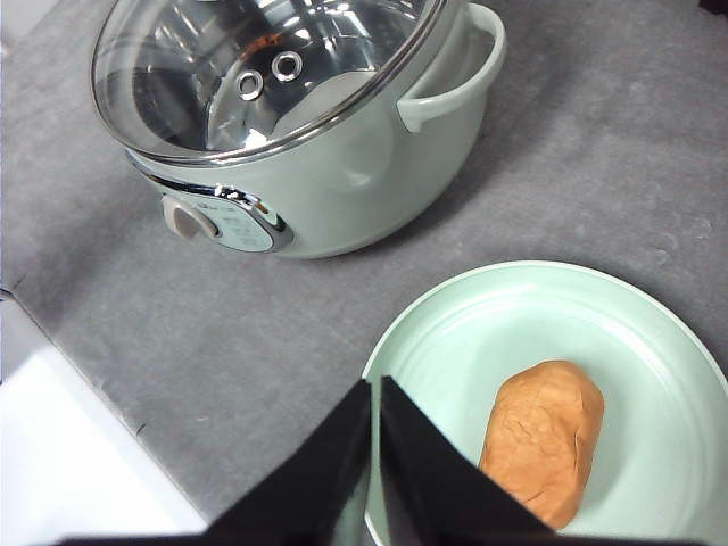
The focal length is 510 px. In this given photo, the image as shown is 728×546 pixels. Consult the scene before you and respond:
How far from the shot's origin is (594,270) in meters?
0.324

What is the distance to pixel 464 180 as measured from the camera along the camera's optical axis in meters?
0.379

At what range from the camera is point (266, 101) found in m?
0.429

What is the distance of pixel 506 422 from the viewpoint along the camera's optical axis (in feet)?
0.821

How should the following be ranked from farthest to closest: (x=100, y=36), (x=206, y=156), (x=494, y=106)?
(x=494, y=106)
(x=100, y=36)
(x=206, y=156)

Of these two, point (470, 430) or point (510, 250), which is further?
point (510, 250)

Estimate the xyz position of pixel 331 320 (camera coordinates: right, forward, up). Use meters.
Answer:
(-0.030, 0.367, -0.035)

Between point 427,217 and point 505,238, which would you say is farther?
point 427,217

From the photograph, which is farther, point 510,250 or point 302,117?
point 302,117

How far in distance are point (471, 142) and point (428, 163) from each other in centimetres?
5.0

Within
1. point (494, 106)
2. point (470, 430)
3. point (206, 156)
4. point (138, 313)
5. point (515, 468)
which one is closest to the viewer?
point (515, 468)

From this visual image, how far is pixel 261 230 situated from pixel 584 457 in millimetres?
215

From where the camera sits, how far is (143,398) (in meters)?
0.388

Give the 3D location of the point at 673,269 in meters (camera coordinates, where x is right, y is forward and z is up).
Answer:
(0.179, 0.309, 0.002)

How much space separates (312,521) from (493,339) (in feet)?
0.871

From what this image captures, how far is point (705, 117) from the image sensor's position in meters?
0.341

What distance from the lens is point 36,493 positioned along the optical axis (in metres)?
0.383

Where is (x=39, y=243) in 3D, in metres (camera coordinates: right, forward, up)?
(-0.322, 0.498, 0.027)

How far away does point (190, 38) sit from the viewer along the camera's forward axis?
1.291 feet

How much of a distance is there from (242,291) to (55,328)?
18.2 centimetres

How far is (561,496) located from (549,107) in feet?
0.889

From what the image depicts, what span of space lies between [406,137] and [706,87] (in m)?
0.222

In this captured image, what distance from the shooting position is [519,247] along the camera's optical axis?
0.346m
